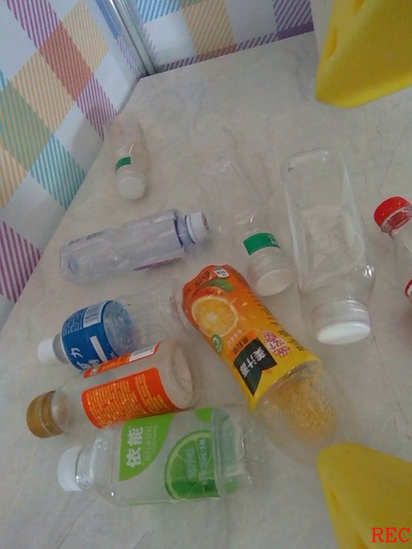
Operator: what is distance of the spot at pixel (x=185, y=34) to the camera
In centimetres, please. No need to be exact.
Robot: 70
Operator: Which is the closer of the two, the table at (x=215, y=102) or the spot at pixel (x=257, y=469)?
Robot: spot at pixel (x=257, y=469)
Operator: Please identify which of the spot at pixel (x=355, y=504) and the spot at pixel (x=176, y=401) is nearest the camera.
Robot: spot at pixel (x=355, y=504)
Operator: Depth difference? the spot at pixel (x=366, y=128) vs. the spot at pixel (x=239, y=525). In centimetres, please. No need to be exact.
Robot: 17
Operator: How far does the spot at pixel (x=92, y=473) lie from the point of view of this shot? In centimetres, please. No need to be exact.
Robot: 25
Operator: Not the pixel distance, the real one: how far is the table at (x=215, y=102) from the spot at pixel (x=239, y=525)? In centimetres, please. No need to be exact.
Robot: 58
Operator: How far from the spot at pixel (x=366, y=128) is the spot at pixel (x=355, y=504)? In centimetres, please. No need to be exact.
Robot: 44
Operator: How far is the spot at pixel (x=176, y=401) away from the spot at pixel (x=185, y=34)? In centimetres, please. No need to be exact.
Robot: 75
